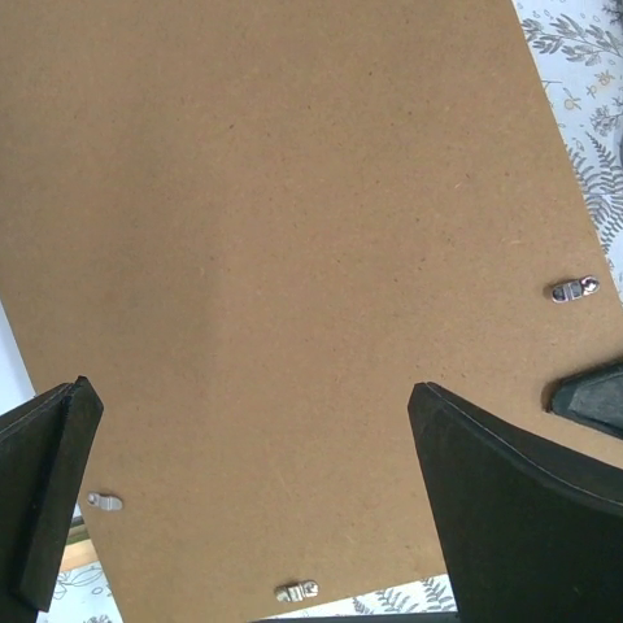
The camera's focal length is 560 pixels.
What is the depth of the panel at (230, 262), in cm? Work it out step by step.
Actual size ≈ 29.5 cm
Edge pixels: (18, 341), (561, 140)
Size in pixels = √((561 - 18)² + (341 - 140)²) = 579 px
Distance from the camera = focal length · actual size / size in pixels = 560 · 29.5 / 579 = 28.5 cm
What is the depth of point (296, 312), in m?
0.281
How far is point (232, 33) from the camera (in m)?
0.277
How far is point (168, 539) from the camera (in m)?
0.303
